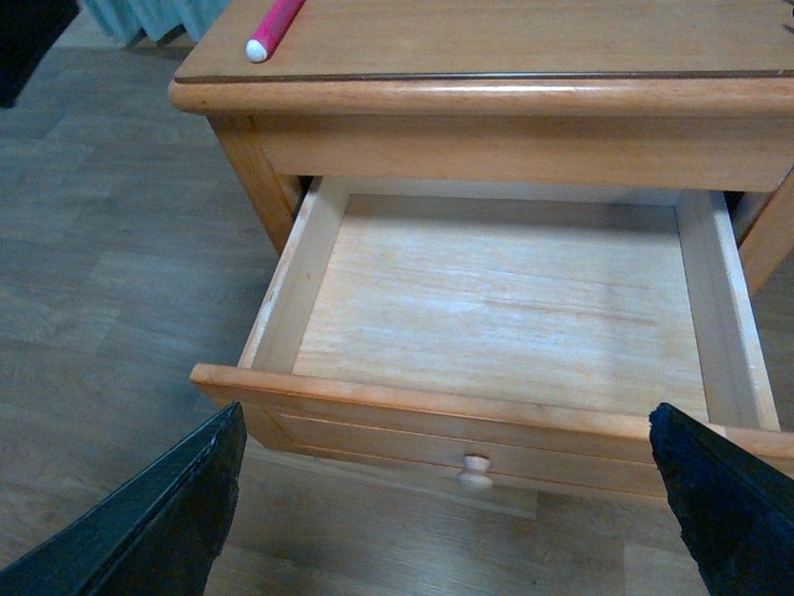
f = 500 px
Operator: On a centred gripper, which side is a bumper pad against the pink marker at (268,34) least needed, right or left?
a) right b) left
Robot: a) right
Operator: To centre the pink marker at (268,34), which direction would be counterproductive to pan, right or left?
a) left b) right
Robot: b) right
